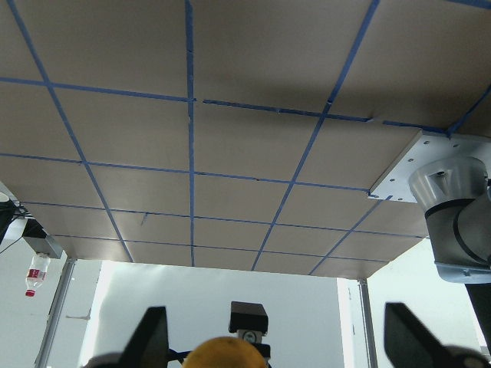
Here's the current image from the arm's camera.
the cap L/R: left
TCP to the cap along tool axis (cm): 6.6
